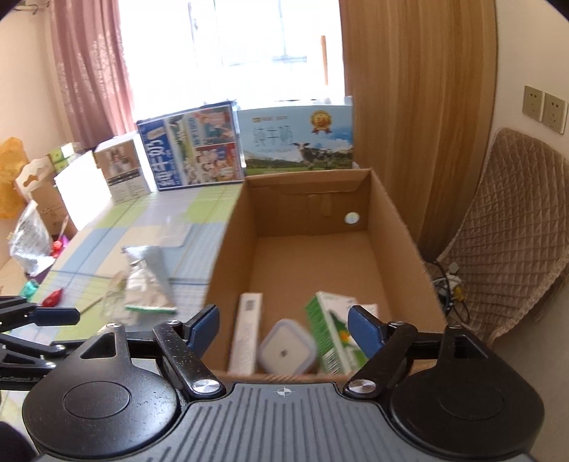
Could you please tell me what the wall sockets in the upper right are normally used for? They are normally used for plugging in electrical devices to supply them with power.
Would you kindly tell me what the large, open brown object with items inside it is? It is an open cardboard box.
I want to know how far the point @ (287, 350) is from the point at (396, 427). 9.7 in
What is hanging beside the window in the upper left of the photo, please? A pink curtain
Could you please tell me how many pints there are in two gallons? There are 16 pints in two gallons.
